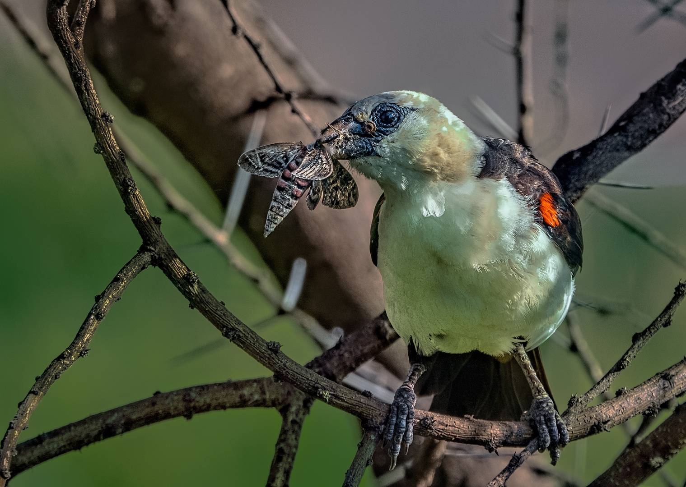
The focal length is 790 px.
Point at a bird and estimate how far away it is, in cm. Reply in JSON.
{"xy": [463, 261], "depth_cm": 24.9}
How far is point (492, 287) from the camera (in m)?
0.252
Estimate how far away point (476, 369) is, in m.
0.313
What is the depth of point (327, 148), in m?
0.232
